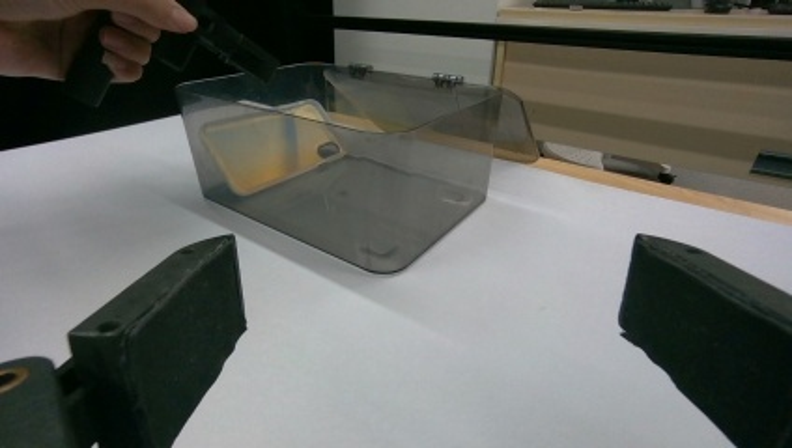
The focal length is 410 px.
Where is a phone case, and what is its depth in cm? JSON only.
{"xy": [260, 144], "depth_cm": 28.4}
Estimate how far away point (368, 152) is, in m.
0.231
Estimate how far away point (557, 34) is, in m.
1.014
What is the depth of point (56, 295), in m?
0.251
